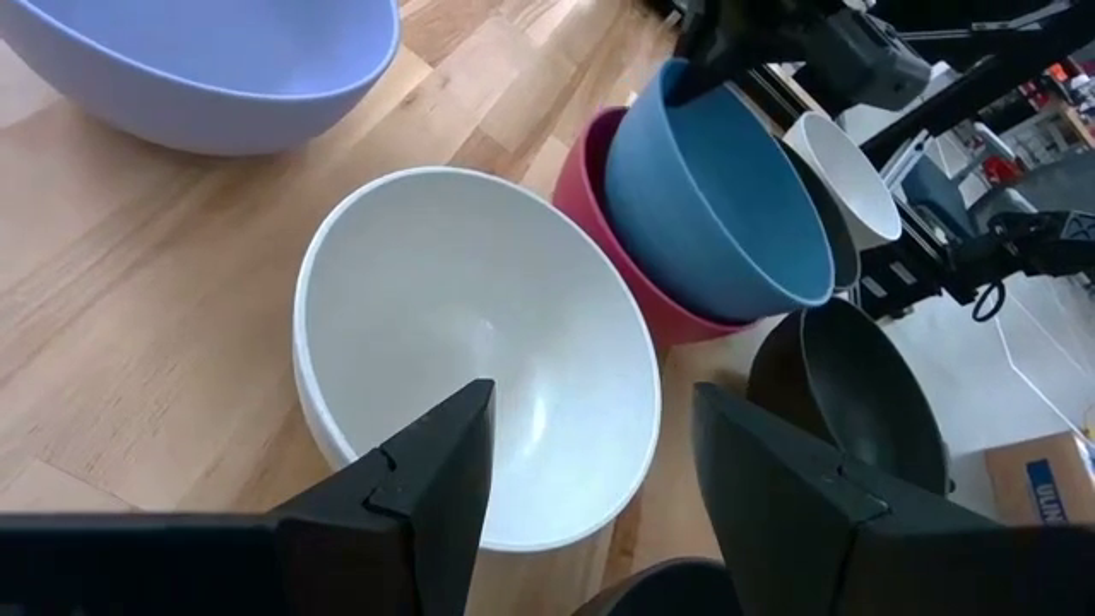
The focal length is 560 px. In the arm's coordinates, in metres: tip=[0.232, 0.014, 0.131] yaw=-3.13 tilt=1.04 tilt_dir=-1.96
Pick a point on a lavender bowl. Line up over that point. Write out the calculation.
Lavender bowl: at (242, 69)
Where the gripper would land: (364, 535)
Offset right in the image ≈ -0.104 m
Offset up in the image ≈ 0.205 m
Image right, in the arm's axes = (cos(yaw), sin(yaw)) = (cos(-3.13), sin(-3.13)) = (-1.000, -0.012)
Image up, in the arm's axes = (-sin(yaw), cos(yaw)) = (0.012, -1.000)
Move = offset right × image right + offset up × image up = -0.104 × (-1.000, -0.012) + 0.205 × (0.012, -1.000) = (0.106, -0.204) m
Goal = tip + move = (0.232, 0.014) + (0.106, -0.204) = (0.338, -0.190) m
Distance to move = √(0.106² + (-0.204)²) = 0.230 m
Already lined up (within 0.02 m)? 0.230 ≥ 0.02, so no
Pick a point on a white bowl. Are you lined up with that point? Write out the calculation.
White bowl: at (462, 290)
Where the gripper would land: (364, 535)
Offset right in the image ≈ 0.019 m
Offset up in the image ≈ 0.111 m
Image right, in the arm's axes = (cos(yaw), sin(yaw)) = (cos(-3.13), sin(-3.13)) = (-1.000, -0.012)
Image up, in the arm's axes = (-sin(yaw), cos(yaw)) = (0.012, -1.000)
Move = offset right × image right + offset up × image up = 0.019 × (-1.000, -0.012) + 0.111 × (0.012, -1.000) = (-0.018, -0.111) m
Goal = tip + move = (0.232, 0.014) + (-0.018, -0.111) = (0.214, -0.097) m
Distance to move = √((-0.018)² + (-0.111)²) = 0.112 m
Lined up (within 0.02 m)? 0.112 ≥ 0.02, so no
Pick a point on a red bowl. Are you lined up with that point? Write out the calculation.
Red bowl: at (678, 327)
Where the gripper would land: (364, 535)
Offset right in the image ≈ 0.131 m
Offset up in the image ≈ 0.110 m
Image right, in the arm's axes = (cos(yaw), sin(yaw)) = (cos(-3.13), sin(-3.13)) = (-1.000, -0.012)
Image up, in the arm's axes = (-sin(yaw), cos(yaw)) = (0.012, -1.000)
Move = offset right × image right + offset up × image up = 0.131 × (-1.000, -0.012) + 0.110 × (0.012, -1.000) = (-0.130, -0.112) m
Goal = tip + move = (0.232, 0.014) + (-0.130, -0.112) = (0.102, -0.098) m
Distance to move = √((-0.130)² + (-0.112)²) = 0.172 m
Lined up (within 0.02 m)? 0.172 ≥ 0.02, so no
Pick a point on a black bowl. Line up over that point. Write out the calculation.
Black bowl: at (830, 375)
Where the gripper would land: (364, 535)
Offset right in the image ≈ 0.312 m
Offset up in the image ≈ 0.139 m
Image right, in the arm's axes = (cos(yaw), sin(yaw)) = (cos(-3.13), sin(-3.13)) = (-1.000, -0.012)
Image up, in the arm's axes = (-sin(yaw), cos(yaw)) = (0.012, -1.000)
Move = offset right × image right + offset up × image up = 0.312 × (-1.000, -0.012) + 0.139 × (0.012, -1.000) = (-0.310, -0.143) m
Goal = tip + move = (0.232, 0.014) + (-0.310, -0.143) = (-0.078, -0.129) m
Distance to move = √((-0.310)² + (-0.143)²) = 0.341 m
Already lined up (within 0.02 m)? 0.341 ≥ 0.02, so no
